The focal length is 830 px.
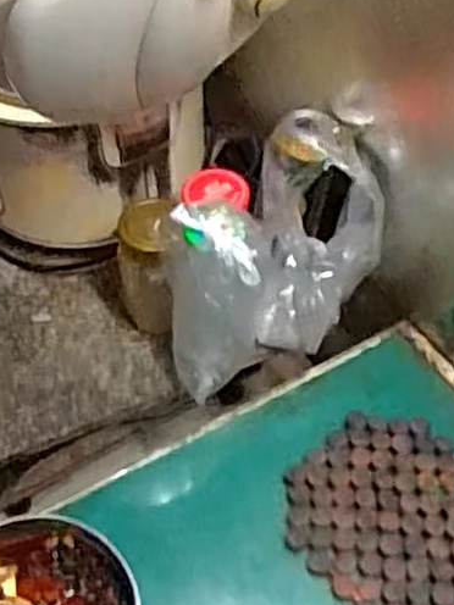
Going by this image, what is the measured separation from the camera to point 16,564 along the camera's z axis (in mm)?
660

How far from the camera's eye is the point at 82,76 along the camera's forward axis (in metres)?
0.647

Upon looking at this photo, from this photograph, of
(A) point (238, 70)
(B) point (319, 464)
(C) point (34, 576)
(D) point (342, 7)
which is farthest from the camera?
(A) point (238, 70)

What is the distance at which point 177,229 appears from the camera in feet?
2.318

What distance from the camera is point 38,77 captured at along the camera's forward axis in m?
0.642

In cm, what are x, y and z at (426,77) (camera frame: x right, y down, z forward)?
(20.8, -23.6, 87.0)

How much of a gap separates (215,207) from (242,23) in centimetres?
15.3

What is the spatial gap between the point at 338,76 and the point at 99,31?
365 millimetres

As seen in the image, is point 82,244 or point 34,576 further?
point 82,244

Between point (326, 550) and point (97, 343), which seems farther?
point (97, 343)

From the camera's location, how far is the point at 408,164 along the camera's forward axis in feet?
2.523

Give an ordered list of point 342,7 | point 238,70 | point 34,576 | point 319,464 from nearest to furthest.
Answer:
1. point 34,576
2. point 319,464
3. point 342,7
4. point 238,70

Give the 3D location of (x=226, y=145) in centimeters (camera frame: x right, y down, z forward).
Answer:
(-0.1, -19.5, 101.9)

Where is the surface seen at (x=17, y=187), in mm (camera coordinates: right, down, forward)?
(-213, -117, 823)

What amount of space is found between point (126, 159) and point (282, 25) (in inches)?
8.27

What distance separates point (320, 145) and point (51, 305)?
0.328 m

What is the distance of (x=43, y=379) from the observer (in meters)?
0.805

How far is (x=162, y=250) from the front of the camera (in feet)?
2.395

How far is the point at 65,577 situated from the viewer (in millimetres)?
655

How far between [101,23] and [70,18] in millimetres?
24

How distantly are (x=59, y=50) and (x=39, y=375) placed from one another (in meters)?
0.334

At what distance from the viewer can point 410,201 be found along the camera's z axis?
793 millimetres

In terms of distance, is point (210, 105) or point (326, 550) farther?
point (210, 105)
